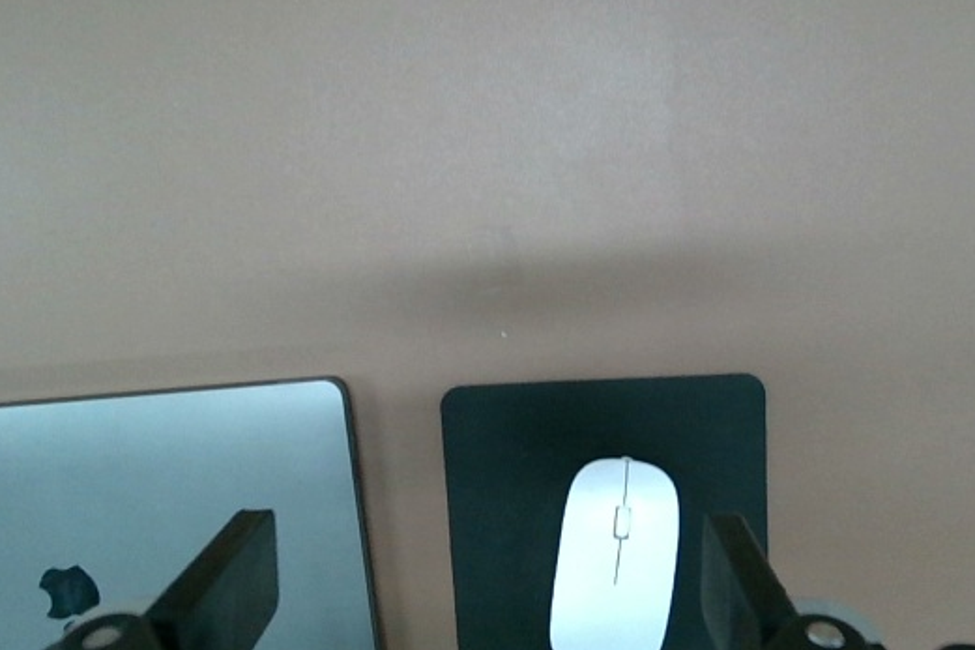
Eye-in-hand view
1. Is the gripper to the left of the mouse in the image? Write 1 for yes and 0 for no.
1
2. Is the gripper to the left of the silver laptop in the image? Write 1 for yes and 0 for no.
0
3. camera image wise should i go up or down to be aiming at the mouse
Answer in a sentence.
Seen from the hand camera, aiming at the mouse calls for a shift down.
